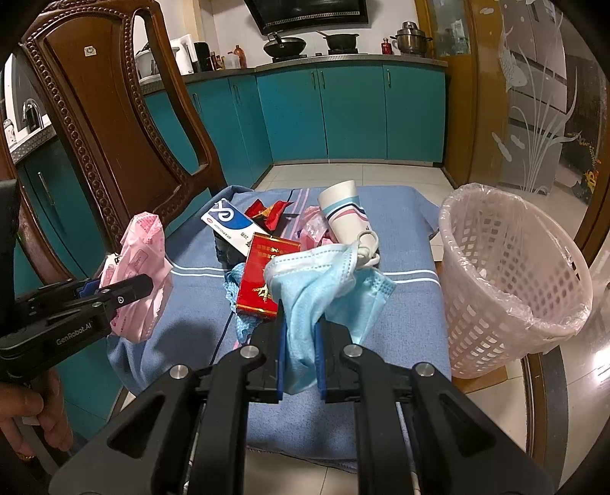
What's the camera depth reading for the point at (x=155, y=289)?
A. 352 millimetres
B. 171 millimetres
C. 505 millimetres
D. 245 millimetres
B
Camera-to-point at (x=327, y=119) range?
A. 2495 millimetres
B. 1392 millimetres
B
Give me the range from the camera to the point at (x=350, y=124).
A. 1384 millimetres
B. 650 millimetres
C. 948 millimetres
D. 2019 millimetres
A
